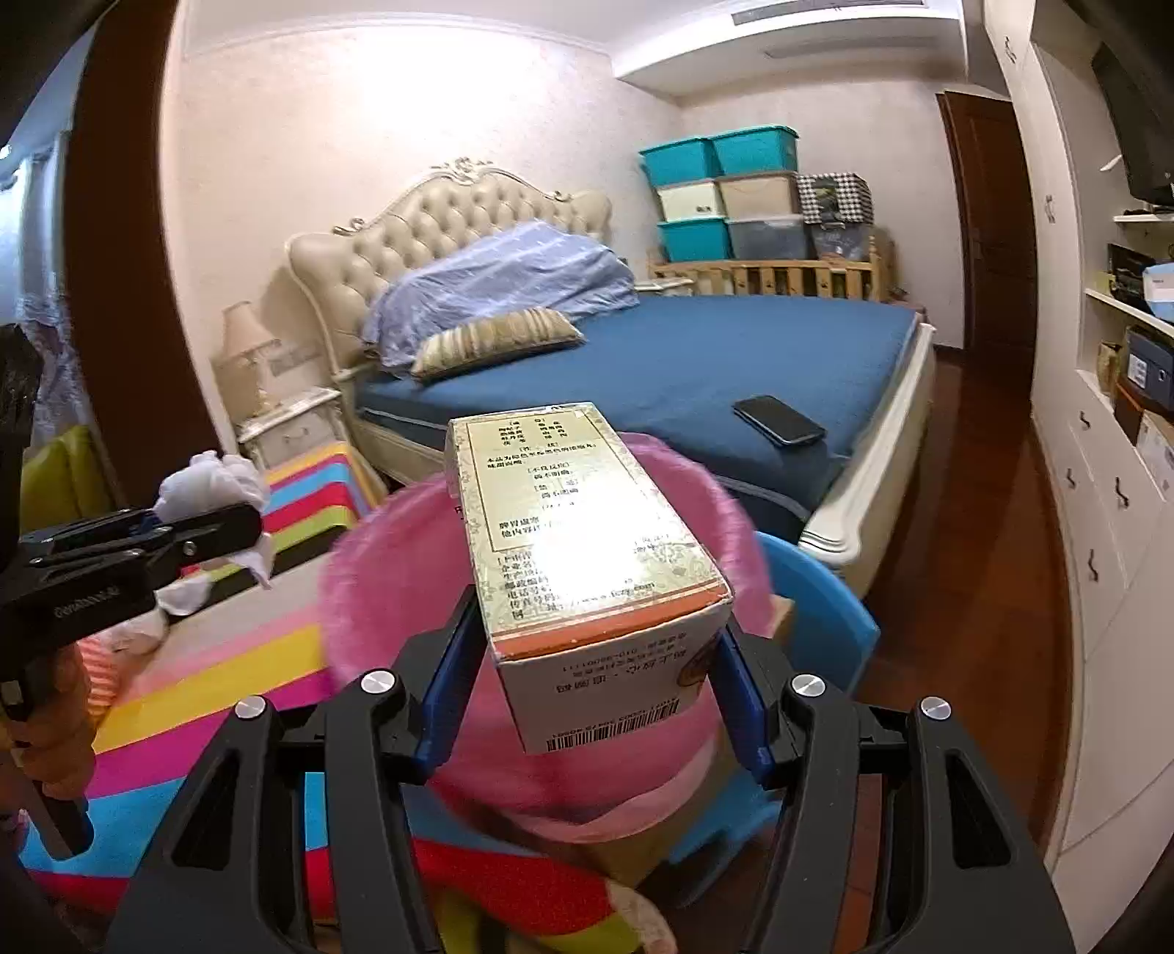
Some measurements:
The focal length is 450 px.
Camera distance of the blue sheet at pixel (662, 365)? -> 100.8 centimeters.
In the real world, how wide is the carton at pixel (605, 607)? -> 4.5 centimeters.
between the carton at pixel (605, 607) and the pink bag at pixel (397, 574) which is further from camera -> The pink bag.
